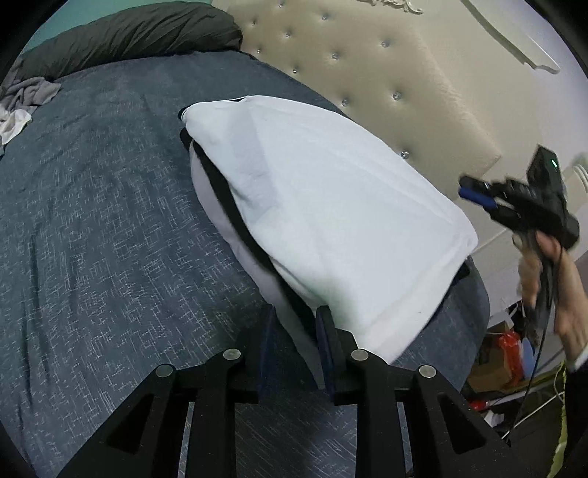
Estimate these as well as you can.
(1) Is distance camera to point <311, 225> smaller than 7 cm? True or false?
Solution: False.
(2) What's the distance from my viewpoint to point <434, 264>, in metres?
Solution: ~0.162 m.
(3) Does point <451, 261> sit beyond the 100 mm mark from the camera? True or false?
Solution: True.
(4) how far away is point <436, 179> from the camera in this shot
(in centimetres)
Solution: ~39.1 cm.
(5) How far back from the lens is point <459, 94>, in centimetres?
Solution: ~28.4 cm.
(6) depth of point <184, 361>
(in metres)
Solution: ~0.143 m.
